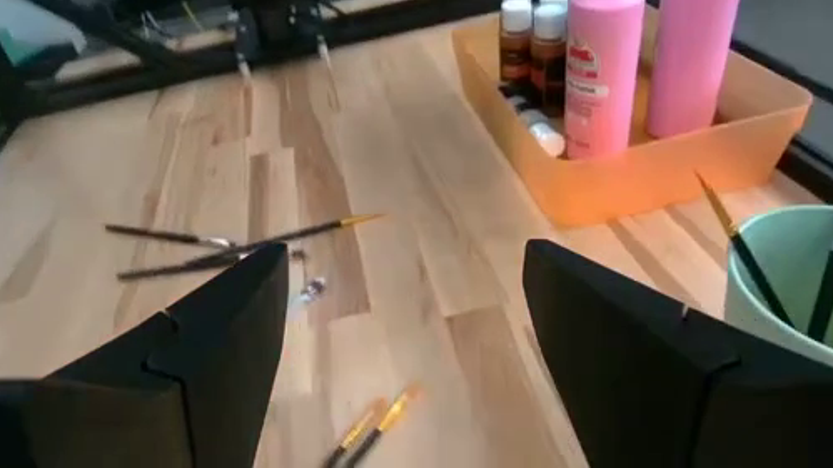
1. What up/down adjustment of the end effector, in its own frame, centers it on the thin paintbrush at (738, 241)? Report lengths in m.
Go 0.05 m down.
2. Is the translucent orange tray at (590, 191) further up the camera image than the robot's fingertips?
Yes.
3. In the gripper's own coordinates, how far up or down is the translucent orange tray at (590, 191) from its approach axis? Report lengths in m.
Shift 0.09 m down.
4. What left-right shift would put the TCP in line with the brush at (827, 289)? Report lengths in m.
0.19 m right, more or less.
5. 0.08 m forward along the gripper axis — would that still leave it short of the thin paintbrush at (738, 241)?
Yes.
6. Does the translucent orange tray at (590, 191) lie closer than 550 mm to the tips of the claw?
Yes.
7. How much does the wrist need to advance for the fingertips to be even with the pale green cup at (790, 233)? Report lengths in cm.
11 cm forward.
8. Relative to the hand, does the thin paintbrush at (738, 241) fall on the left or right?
For the thin paintbrush at (738, 241), it's right.
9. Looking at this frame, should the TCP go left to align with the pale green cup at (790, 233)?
No.
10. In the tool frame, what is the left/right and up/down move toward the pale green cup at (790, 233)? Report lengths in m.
The gripper should go 0.18 m right and 0.05 m down.
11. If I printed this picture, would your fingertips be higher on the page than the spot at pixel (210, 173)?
No.
